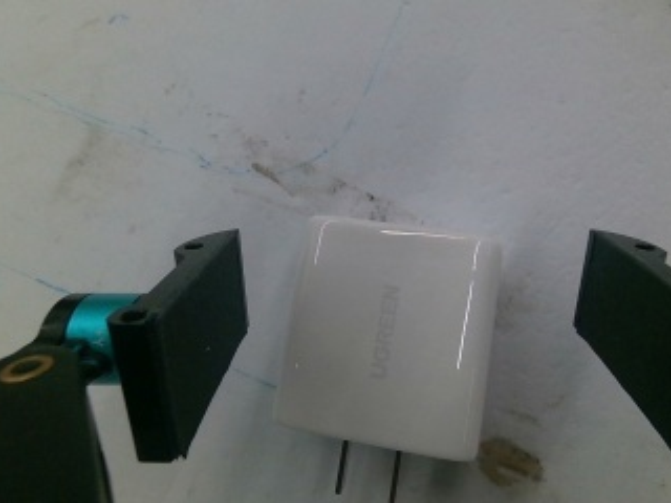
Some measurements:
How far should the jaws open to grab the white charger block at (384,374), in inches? Roughly 1.8 inches.
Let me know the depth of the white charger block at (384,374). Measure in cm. Roughly 10.2 centimeters.
